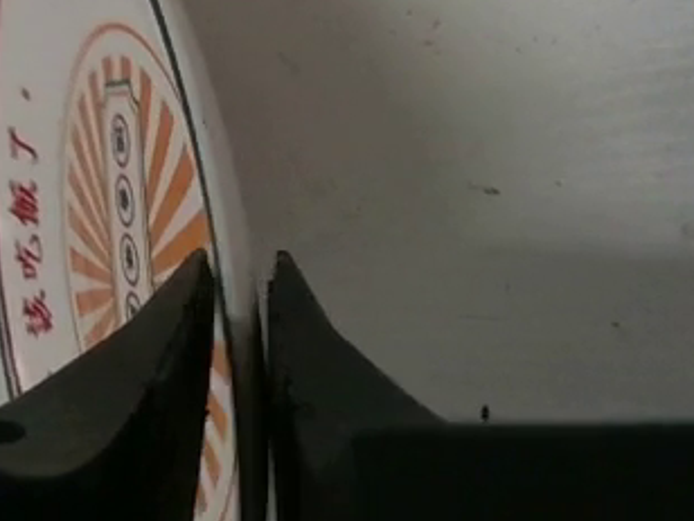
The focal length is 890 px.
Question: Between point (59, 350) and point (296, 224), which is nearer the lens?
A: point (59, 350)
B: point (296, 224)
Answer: B

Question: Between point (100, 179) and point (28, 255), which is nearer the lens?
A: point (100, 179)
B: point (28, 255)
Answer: A

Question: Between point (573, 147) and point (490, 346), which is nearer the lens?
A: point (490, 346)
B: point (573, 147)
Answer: B

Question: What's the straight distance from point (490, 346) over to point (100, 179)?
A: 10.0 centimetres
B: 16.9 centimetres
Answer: A

